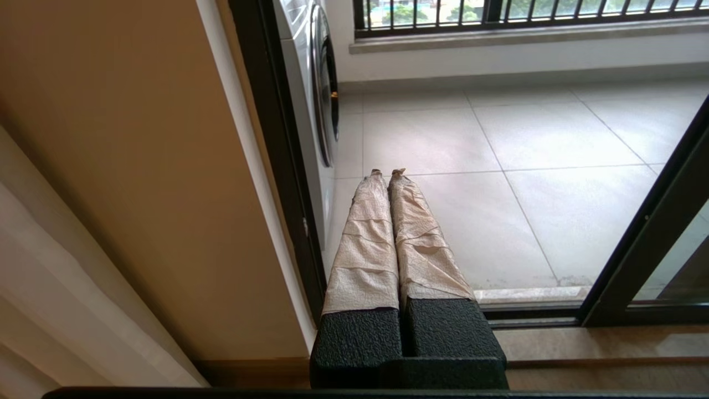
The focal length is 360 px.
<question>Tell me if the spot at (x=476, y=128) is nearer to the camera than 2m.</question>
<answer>yes</answer>
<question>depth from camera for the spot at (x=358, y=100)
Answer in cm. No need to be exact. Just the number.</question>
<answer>200</answer>
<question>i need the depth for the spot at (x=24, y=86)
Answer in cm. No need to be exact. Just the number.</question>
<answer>34</answer>
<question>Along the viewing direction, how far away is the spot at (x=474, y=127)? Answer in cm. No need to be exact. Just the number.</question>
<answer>174</answer>
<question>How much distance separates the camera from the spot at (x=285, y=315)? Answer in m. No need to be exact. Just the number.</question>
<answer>0.62</answer>
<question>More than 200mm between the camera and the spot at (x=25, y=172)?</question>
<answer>yes</answer>
